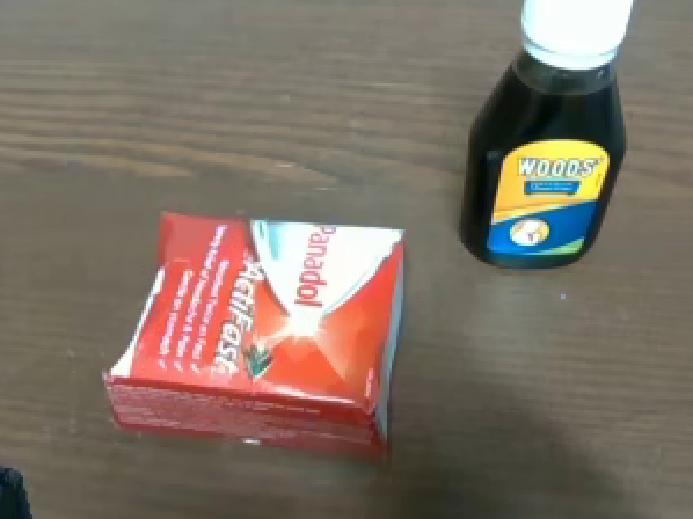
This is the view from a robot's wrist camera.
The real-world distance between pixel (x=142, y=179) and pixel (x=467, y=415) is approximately 171 millimeters.
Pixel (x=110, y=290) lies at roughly 285 millimeters from the camera.
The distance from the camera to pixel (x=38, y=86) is 369 millimeters.
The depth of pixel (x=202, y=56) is 382 millimeters.
